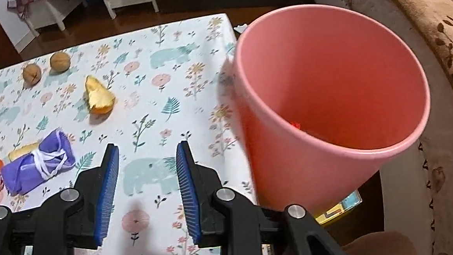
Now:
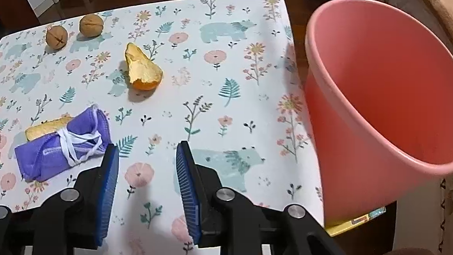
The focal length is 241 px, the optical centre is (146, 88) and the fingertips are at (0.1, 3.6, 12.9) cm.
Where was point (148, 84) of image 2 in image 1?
[102, 108]
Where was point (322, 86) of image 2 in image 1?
[244, 94]
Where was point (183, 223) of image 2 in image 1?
[131, 218]
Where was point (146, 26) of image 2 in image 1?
[105, 58]
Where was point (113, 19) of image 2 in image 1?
[79, 54]
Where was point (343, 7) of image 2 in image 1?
[277, 17]
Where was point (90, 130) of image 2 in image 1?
[56, 148]
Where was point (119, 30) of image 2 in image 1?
[83, 64]
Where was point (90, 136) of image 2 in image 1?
[57, 153]
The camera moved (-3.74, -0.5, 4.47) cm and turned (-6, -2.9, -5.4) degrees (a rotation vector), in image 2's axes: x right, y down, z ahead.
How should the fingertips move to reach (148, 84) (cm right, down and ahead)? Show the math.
In image 1: (102, 108)
Lens distortion: small
Corrected for the turn = (102, 108) rotated by (6, 2.9, 5.4) degrees = (114, 79)
Parallax in x = 114 - 148 = -34 px
Pixels from centre = 114 - 146 = -32 px
Depth = (focal length * move right - pixels from centre * move ahead) / parallax = (241 * (-3.74) - (-32) * 4.47) / (-34) = (-901.34 - (-143.04)) / (-34) = -758.3 / (-34) = 22.3 cm
Right of the camera = (x - centre x) * depth / focal length = (148 - 146) * 22.3 / 241 = 0.2 cm
Down from the camera = (y - centre y) * depth / focal length = (84 - 88) * 22.3 / 241 = -0.4 cm
From the fingertips = (right, down, depth) - fingertips = (0.2, -0.4, 22.3) - (0.1, 3.6, 12.9) = (0.1, -4.0, 9.4) cm
Is that point where the fingertips would close? no
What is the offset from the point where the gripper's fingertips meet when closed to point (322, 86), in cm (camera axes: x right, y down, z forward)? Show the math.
In image 1: (244, 94)
Lens distortion: too large to triangulate
Estimated depth: about 14.0 cm
Right of the camera: about 12.7 cm
Down from the camera: about -0.1 cm
From the fingertips = (right, down, depth) - fingertips = (12.7, -0.1, 14.0) - (0.1, 3.6, 12.9) = (12.6, -3.7, 1.1) cm
Is that point where the fingertips would close? no
